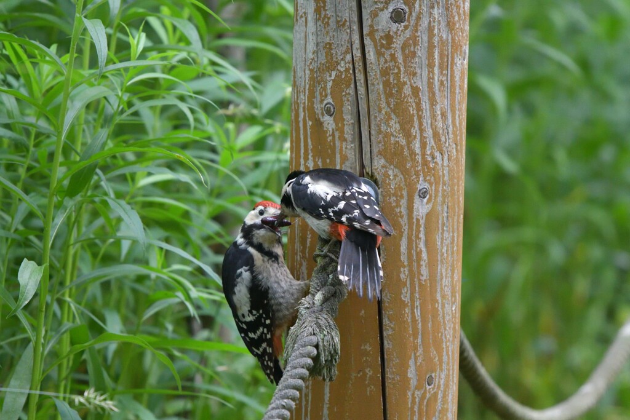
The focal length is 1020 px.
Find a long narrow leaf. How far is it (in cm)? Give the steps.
Location: (98, 40)
Opposite edges: (93, 19), (102, 74)
Apparent span = √((102 - 93)² + (74 - 19)²) = 56 px
Real span ≈ 5.6 cm
Depth = focal length × real span / apparent span = 1020 × 5.6 / 56 = 102.0 cm
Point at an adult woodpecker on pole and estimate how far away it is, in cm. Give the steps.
Location: (261, 286)
Opposite edges: (256, 205), (271, 382)
Apparent span = √((271 - 256)² + (382 - 205)²) = 178 px
Real span ≈ 22.7 cm
Depth = focal length × real span / apparent span = 1020 × 22.7 / 178 = 130.1 cm
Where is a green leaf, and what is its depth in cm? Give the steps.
Location: (125, 150)
Opposite edges: (63, 174), (187, 156)
Apparent span = √((187 - 63)² + (174 - 156)²) = 125 px
Real span ≈ 13.2 cm
Depth = focal length × real span / apparent span = 1020 × 13.2 / 125 = 107.7 cm
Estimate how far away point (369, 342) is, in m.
1.11
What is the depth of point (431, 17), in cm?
108.7
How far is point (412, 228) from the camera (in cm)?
110.1
